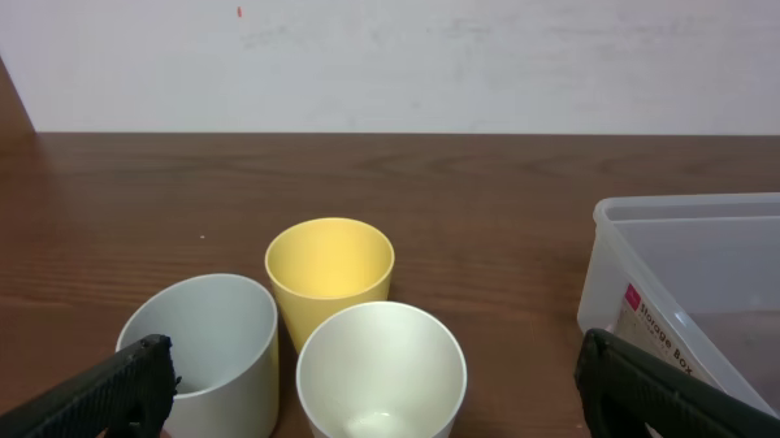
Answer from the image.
**Ignoring the half of the frame that the container at 683,276 is in, which half remains to look at, right or left?**
left

**Moving the container at 683,276 which way, right or left, would make it less off-centre in the picture?**
left

